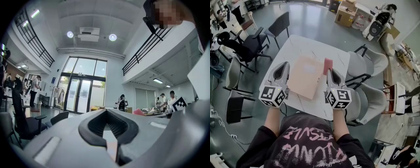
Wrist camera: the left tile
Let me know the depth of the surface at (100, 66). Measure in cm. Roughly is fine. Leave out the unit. 368
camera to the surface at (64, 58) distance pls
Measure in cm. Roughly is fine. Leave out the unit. 300
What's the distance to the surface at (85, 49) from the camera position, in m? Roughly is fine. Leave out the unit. 3.11
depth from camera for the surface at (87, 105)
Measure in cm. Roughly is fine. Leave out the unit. 273
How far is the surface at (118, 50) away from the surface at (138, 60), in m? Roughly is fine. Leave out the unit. 2.62
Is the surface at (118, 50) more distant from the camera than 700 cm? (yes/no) No.
